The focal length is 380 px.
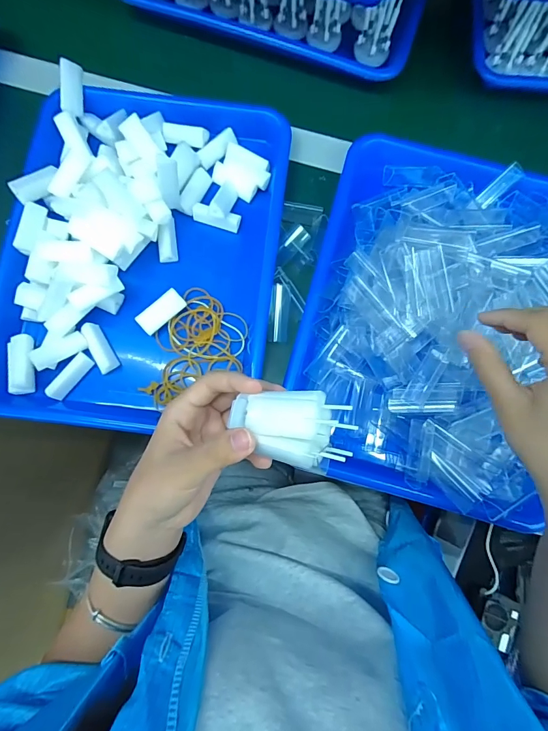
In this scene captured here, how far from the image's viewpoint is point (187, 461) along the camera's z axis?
0.243 metres

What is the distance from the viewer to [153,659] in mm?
217

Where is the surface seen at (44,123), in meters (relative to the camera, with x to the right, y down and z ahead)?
(-0.222, -0.235, 0.367)

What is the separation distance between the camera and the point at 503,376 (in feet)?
0.800

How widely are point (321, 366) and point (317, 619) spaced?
0.211m

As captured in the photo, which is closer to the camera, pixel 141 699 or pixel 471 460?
pixel 141 699

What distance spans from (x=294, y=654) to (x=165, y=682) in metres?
0.089

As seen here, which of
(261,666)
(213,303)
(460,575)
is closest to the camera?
(261,666)

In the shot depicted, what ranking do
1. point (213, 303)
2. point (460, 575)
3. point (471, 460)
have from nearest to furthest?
1. point (471, 460)
2. point (213, 303)
3. point (460, 575)

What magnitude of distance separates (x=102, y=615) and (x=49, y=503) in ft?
1.584

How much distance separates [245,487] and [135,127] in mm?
417

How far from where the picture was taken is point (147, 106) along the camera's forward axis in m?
0.393

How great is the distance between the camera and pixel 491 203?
37.5 centimetres

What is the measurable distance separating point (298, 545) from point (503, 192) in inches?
15.99

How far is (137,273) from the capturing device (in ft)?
1.218

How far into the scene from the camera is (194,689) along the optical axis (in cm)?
21.6

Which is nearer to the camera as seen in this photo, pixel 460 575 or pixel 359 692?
pixel 359 692

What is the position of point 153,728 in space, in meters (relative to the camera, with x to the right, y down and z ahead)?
(-0.058, 0.173, 0.182)

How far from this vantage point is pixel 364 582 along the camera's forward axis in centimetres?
37.8

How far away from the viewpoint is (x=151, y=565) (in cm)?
27.6

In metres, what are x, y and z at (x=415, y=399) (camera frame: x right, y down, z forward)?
(0.123, 0.029, 0.331)

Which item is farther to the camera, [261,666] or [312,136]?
[312,136]

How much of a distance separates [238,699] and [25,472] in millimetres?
560
